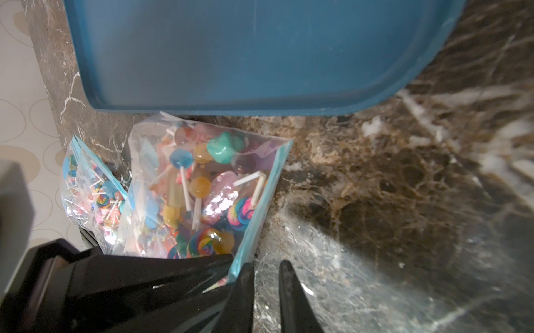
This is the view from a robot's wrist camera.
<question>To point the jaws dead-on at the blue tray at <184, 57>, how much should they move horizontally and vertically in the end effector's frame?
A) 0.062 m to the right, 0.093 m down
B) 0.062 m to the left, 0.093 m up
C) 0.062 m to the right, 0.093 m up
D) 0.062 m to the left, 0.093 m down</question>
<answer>B</answer>
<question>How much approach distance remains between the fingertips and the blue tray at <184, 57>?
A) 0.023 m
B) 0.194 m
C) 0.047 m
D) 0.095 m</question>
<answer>D</answer>
